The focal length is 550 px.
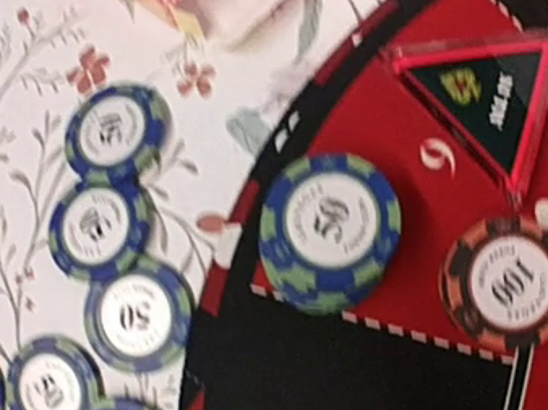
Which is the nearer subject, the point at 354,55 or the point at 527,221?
the point at 527,221

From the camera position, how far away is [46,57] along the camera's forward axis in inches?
8.34

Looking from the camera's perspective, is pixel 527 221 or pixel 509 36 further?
pixel 509 36

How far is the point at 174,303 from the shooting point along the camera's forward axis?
0.18 metres

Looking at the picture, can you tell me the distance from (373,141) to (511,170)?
0.05m

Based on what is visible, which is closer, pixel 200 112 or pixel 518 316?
pixel 518 316

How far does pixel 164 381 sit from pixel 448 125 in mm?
128

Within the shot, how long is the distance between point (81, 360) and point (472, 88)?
163 mm

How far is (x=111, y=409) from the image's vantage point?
171 millimetres

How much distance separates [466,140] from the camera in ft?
0.57

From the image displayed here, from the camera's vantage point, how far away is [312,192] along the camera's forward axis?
16.0 centimetres

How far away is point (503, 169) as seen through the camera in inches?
6.65

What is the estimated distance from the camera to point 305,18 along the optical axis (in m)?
0.20

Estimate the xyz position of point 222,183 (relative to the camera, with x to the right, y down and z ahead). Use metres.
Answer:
(-0.017, -0.007, 0.188)

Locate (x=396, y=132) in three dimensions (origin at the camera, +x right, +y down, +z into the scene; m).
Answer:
(0.041, -0.025, 0.181)

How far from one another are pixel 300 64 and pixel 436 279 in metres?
0.09

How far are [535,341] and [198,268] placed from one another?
4.30 inches

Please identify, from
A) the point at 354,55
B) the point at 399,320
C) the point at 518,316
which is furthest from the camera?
the point at 354,55

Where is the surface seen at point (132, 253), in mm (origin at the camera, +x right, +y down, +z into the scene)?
(-48, 16, 181)

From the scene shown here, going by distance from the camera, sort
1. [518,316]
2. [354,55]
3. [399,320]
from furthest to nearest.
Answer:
[354,55]
[399,320]
[518,316]

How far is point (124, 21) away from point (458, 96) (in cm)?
13.2

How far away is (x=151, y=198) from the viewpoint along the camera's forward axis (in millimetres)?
191

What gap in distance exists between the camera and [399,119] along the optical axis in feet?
0.60
